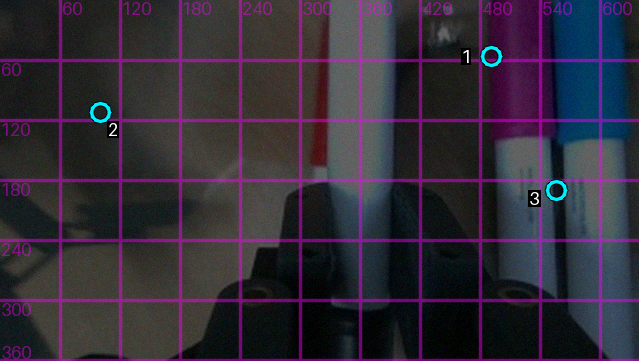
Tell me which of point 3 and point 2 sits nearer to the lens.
point 3
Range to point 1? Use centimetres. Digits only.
13.6
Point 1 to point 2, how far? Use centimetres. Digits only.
15.9
